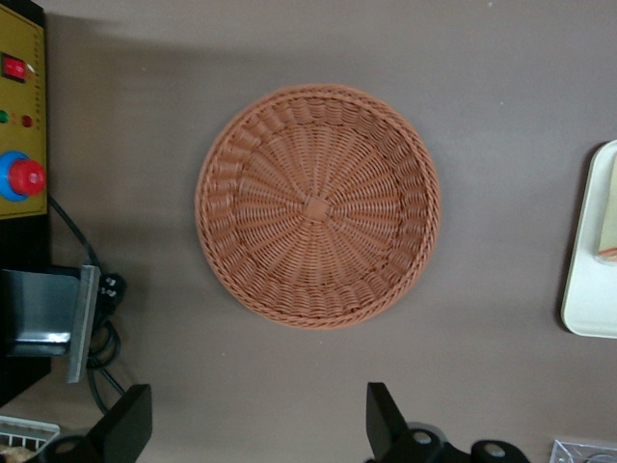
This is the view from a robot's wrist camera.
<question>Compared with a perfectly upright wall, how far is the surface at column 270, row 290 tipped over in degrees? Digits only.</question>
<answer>47</answer>
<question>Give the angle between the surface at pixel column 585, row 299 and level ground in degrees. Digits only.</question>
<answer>0</answer>
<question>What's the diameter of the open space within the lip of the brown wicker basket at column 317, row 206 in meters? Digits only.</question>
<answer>0.27</answer>
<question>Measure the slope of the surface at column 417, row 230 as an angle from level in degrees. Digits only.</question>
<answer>46</answer>
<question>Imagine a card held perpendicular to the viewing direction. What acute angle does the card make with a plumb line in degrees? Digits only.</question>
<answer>83</answer>
